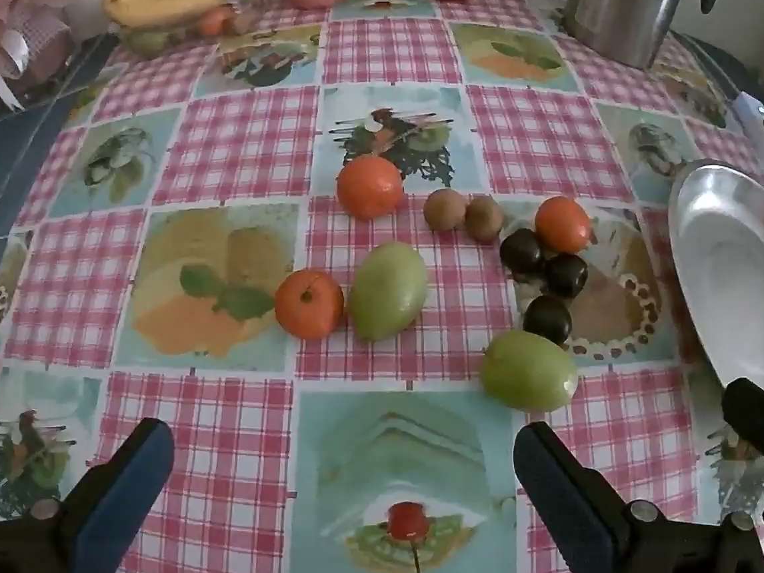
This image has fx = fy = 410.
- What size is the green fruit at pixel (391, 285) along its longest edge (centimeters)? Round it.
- I'd put the green fruit at pixel (391, 285) at 5 cm.
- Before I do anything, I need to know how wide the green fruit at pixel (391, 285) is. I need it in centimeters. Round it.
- Probably around 4 cm.
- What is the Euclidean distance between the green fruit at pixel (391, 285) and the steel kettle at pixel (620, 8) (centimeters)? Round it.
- My estimate is 40 cm.
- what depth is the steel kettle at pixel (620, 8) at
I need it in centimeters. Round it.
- I'd say 27 cm.
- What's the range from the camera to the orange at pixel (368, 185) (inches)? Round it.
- I'd estimate 9 in.
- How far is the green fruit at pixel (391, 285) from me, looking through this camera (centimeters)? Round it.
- About 20 cm.
